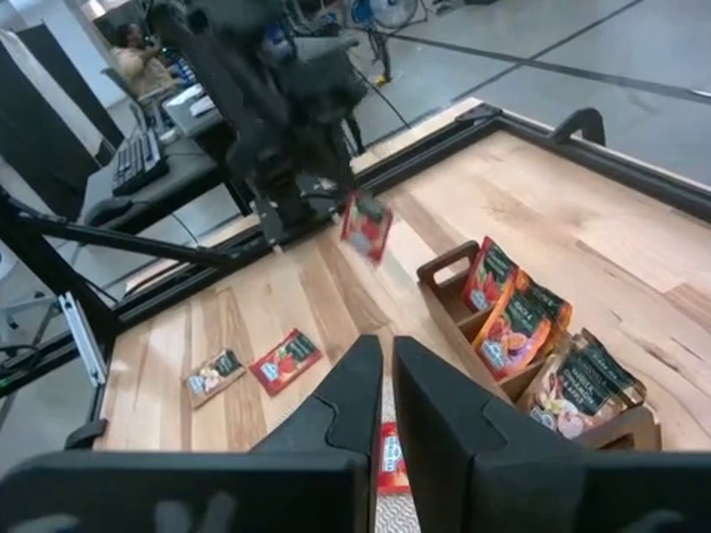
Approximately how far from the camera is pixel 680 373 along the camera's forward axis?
379 millimetres

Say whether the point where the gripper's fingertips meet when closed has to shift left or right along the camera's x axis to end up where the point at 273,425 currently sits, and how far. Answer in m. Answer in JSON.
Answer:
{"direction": "left", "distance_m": 0.093}

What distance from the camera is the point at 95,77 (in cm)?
436.3

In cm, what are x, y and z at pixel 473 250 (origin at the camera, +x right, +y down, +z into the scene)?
(12.0, -1.6, 49.7)

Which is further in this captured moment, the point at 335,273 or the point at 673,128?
the point at 673,128

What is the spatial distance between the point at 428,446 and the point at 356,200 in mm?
451

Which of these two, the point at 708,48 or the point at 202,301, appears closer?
the point at 202,301

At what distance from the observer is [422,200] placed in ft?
2.38

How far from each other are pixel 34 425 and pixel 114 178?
1.56 m

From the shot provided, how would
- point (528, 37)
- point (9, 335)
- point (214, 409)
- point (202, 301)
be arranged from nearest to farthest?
1. point (214, 409)
2. point (202, 301)
3. point (9, 335)
4. point (528, 37)

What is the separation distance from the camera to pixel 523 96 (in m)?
2.86

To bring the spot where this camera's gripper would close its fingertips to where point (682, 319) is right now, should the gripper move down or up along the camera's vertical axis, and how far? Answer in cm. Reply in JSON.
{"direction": "down", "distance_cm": 2.5}

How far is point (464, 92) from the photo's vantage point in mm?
3170

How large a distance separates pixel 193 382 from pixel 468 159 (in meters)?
0.52

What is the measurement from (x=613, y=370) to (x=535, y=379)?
58mm

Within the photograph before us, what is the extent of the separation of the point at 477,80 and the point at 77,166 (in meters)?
2.99

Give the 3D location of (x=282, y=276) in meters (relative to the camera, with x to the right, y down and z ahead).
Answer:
(-0.110, 0.015, 0.716)

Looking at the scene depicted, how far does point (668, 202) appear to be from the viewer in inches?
20.43

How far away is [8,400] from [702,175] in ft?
10.69

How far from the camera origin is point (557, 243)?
0.54 metres

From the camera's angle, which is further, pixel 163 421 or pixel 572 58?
pixel 572 58

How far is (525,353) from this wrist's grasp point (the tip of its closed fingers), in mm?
307

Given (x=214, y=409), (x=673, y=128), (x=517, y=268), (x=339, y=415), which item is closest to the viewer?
(x=339, y=415)

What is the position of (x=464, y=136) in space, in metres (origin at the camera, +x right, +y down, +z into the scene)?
(0.178, -0.213, 0.796)

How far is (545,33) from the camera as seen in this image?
11.348 ft

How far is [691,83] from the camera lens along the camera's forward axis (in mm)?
2305

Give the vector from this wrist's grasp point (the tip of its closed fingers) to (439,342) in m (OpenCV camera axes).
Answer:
(0.079, 0.059, 0.389)
